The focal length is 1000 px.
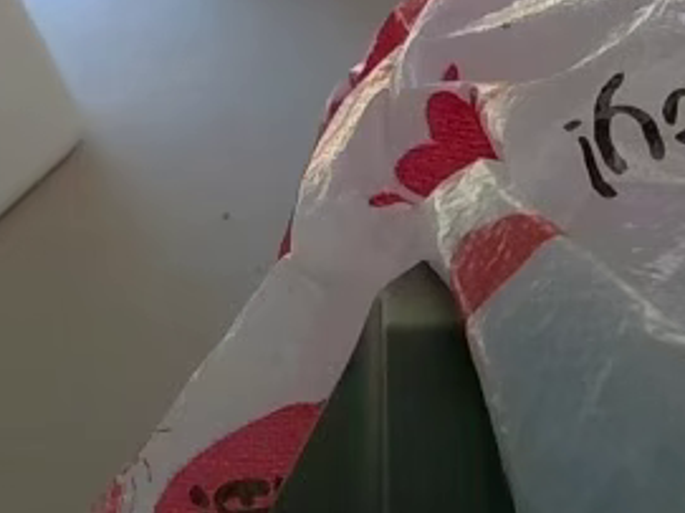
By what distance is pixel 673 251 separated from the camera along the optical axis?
0.251ft

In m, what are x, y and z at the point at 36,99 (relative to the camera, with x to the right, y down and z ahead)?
(-0.138, -0.071, 0.447)

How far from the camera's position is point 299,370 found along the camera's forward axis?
11.5cm

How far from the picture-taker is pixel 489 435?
6.7cm

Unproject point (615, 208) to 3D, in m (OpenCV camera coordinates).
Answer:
(0.023, -0.004, 0.083)

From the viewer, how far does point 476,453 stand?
66mm

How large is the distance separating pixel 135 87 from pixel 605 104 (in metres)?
0.42

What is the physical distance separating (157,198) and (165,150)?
3.1 cm

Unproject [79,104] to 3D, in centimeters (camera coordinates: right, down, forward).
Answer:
(-13.1, -7.5, 49.3)

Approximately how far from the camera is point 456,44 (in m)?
0.12

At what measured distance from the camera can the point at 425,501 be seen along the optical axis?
0.06m

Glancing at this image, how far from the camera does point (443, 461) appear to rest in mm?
65

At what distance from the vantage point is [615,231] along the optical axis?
81mm

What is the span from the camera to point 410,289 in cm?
7.9
